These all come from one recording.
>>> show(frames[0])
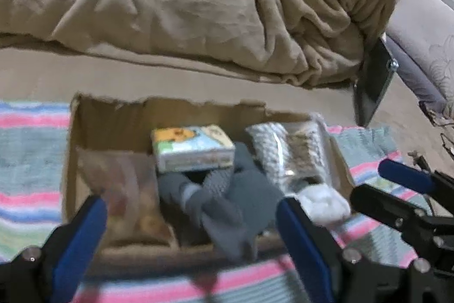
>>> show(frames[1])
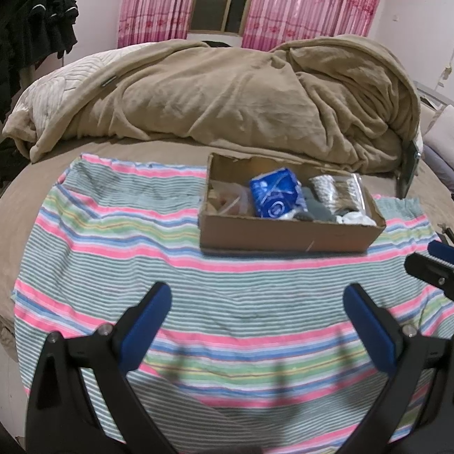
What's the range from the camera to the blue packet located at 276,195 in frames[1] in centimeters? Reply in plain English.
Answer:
About 25.6 cm from the camera.
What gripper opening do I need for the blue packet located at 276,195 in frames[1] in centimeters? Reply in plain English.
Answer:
roughly 5.9 cm
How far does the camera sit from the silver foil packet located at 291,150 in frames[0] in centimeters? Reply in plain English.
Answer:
The camera is 23.7 cm from the silver foil packet located at 291,150 in frames[0].
